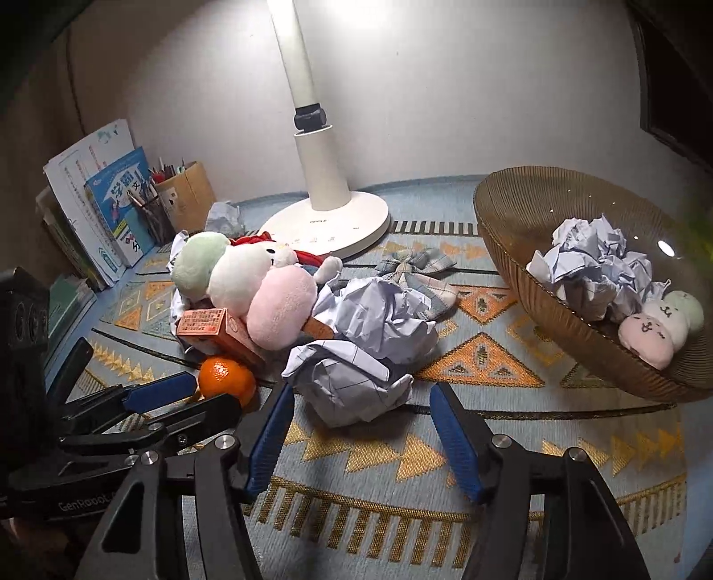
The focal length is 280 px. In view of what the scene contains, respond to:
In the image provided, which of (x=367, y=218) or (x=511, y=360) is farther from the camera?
(x=367, y=218)

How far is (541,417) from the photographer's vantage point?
126 mm

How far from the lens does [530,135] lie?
0.233 m

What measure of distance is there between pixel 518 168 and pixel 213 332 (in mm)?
285

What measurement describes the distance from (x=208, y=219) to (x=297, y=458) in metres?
0.313

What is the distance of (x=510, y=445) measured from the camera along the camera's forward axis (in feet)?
0.229

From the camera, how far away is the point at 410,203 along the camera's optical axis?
0.320 metres

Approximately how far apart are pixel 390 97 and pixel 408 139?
0.061 metres

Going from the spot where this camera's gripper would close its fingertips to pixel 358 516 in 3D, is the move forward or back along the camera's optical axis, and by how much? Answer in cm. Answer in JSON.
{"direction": "back", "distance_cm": 1.8}

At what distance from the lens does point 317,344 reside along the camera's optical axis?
122 mm

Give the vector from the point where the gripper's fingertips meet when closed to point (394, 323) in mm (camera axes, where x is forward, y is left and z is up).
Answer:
(8, -16, 33)

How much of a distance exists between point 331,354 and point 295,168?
0.339 m

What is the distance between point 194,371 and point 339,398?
144 mm

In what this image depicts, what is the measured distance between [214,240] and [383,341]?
0.431 ft

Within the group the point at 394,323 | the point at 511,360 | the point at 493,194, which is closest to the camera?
the point at 394,323

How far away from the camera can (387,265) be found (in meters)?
0.218

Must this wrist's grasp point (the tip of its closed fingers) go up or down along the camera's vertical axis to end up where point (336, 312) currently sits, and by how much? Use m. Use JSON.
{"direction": "up", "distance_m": 0.038}

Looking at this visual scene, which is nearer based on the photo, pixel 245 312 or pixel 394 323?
pixel 394 323

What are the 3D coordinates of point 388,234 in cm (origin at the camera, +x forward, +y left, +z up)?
(28.0, -3.0, 8.6)

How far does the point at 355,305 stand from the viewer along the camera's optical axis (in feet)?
0.476

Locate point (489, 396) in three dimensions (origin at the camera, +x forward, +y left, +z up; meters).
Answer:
(0.144, -0.076, -0.047)

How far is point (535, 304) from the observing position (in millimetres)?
115

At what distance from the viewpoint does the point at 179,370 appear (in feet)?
0.645

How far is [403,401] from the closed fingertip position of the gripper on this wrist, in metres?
0.025

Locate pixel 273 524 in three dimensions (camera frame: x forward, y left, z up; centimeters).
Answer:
(11.1, 4.6, -11.2)

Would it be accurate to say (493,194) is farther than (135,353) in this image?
No

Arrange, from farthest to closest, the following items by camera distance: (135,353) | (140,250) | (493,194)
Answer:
(140,250), (135,353), (493,194)
